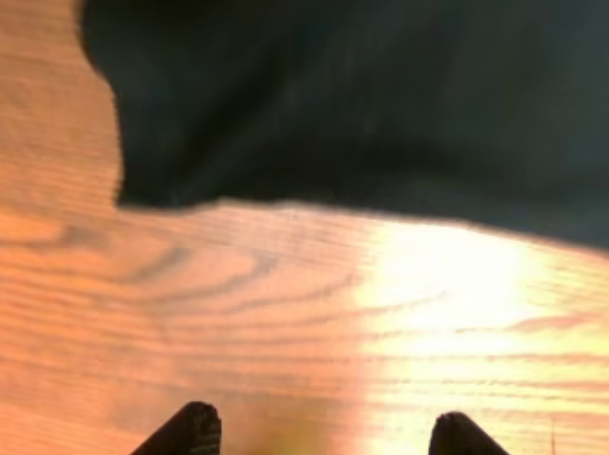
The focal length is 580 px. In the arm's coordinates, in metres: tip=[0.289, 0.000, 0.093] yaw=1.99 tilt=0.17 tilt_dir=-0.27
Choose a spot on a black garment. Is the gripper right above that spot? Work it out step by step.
Black garment: pixel (583, 74)
Where the gripper would land: (362, 161)
Offset right in the picture ≈ 0.057 m
Offset up in the picture ≈ 0.030 m
Picture right, in the arm's axes = (cos(yaw), sin(yaw)) = (cos(1.99), sin(1.99)) = (-0.407, 0.913)
Picture up, in the arm's axes = (-sin(yaw), cos(yaw)) = (-0.913, -0.407)
Move = offset right × picture right + offset up × picture up = 0.057 × (-0.407, 0.913) + 0.030 × (-0.913, -0.407) = (-0.051, 0.040) m
Goal = tip + move = (0.289, 0.000) + (-0.051, 0.040) = (0.238, 0.040) m
Distance to move = √((-0.051)² + 0.040²) = 0.065 m
Lined up (within 0.02 m)? 0.065 ≥ 0.02, so no
